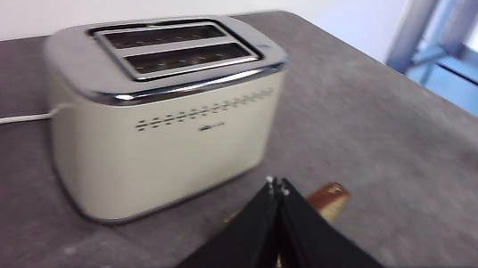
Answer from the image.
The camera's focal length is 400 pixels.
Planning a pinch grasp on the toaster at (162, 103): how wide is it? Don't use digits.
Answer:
twenty-five centimetres
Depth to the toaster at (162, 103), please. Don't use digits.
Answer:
thirty-eight centimetres
